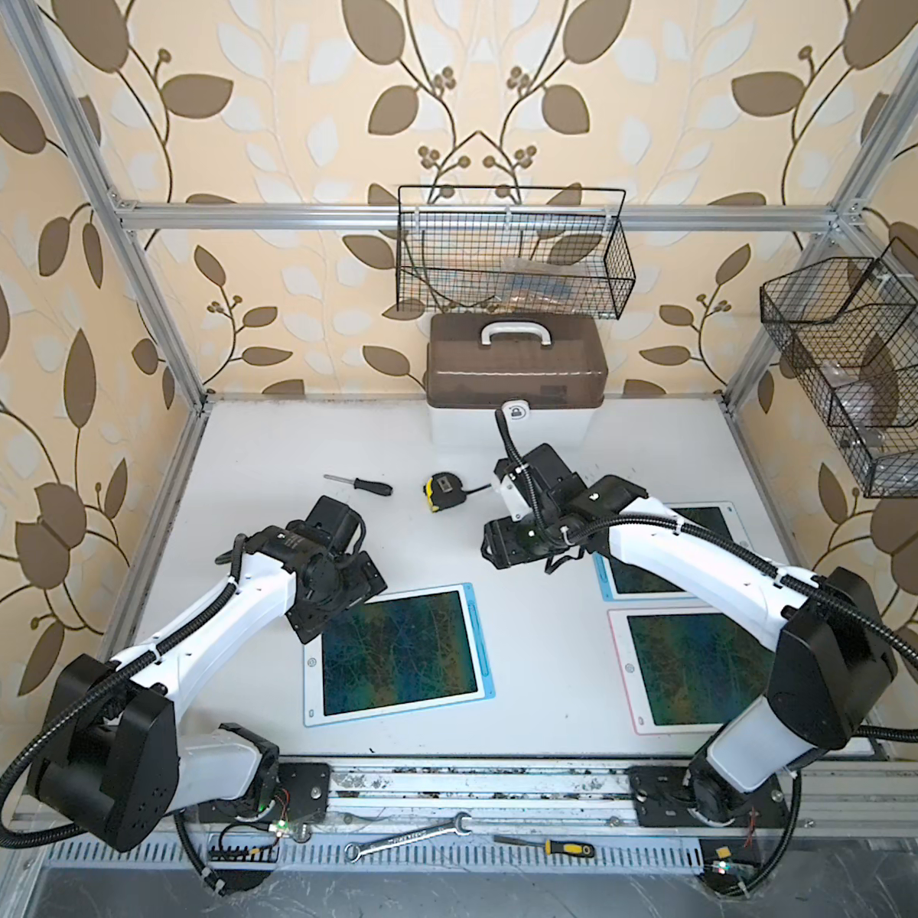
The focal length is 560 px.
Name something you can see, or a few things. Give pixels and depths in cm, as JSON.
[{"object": "small black screwdriver", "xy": [360, 484], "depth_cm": 107.3}]
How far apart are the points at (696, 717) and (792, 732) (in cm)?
36.8
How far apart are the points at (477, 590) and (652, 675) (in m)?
0.294
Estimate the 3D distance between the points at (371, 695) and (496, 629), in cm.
21.7
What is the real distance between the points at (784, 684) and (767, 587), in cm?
7.9
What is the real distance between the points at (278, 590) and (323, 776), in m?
0.368
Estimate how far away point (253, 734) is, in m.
0.707
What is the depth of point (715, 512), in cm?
104.4
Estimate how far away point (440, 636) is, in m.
0.898
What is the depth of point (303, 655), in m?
0.880
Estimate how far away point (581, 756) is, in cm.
80.5
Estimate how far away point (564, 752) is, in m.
0.796
